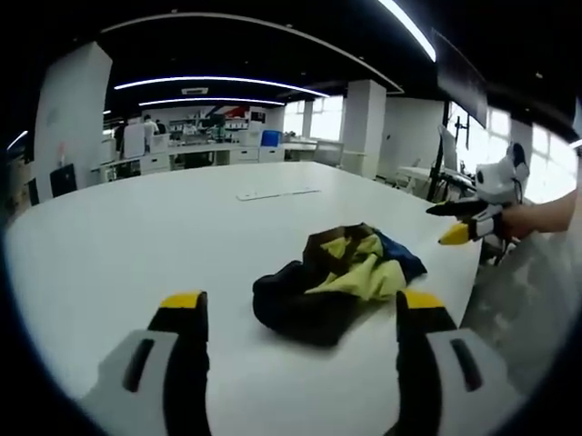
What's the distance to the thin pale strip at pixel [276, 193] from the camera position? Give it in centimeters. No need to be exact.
63 centimeters.

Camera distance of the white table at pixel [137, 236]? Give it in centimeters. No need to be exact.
30 centimeters.

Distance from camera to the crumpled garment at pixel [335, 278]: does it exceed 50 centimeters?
No.

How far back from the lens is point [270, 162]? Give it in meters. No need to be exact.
2.63 meters.

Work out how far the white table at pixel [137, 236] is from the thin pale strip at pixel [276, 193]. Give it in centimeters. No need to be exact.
44 centimeters.

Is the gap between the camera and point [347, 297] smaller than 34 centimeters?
Yes.

